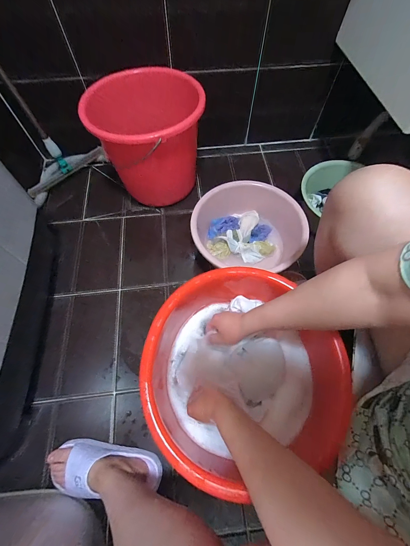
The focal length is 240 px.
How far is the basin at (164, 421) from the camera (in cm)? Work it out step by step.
Edge pixels: (245, 267), (245, 504)
True span ~ 45.9 cm
Span in pixels = 504 - 267 = 237 px
Distance = focal length * true span / span in pixels = 240 * 45.9 / 237 = 46.5 cm
